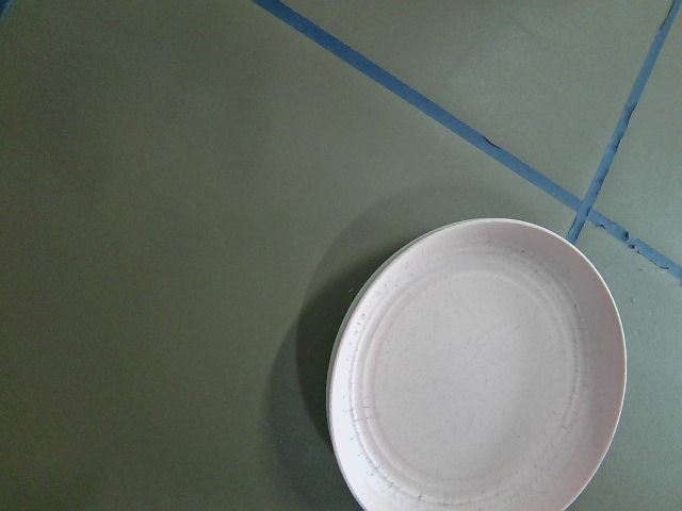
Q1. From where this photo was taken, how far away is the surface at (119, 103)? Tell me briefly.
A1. 11.6 inches, roughly.

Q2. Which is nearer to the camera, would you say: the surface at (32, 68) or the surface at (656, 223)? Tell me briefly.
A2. Should be the surface at (32, 68).

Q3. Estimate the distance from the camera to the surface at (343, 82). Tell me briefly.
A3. Around 13.0 inches.

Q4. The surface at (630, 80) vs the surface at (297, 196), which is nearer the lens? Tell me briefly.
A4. The surface at (297, 196), I think.

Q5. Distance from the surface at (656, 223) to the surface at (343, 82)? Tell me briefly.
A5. Looks like 11.3 inches.

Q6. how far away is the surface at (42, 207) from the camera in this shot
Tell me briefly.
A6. The camera is 11.3 inches from the surface at (42, 207).

